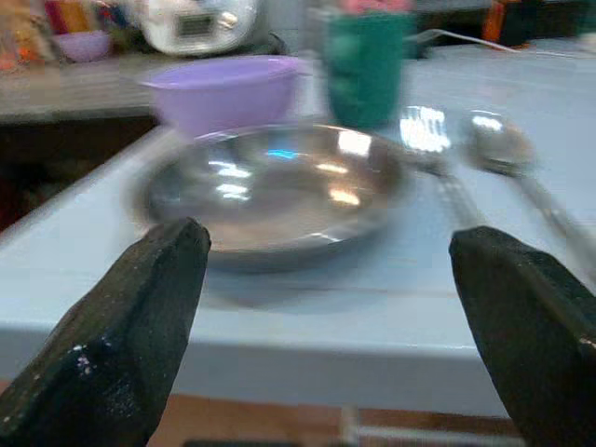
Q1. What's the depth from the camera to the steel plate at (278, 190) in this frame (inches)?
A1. Looks like 10.0 inches.

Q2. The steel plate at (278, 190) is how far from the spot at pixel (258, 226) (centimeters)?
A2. About 4.1 centimeters apart.

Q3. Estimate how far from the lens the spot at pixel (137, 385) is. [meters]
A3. Somewhere near 0.062 meters.

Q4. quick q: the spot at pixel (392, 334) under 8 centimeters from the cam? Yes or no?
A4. No

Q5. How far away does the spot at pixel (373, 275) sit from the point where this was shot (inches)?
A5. About 7.0 inches from the camera.

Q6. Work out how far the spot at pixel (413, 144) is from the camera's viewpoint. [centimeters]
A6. Roughly 29.7 centimeters.

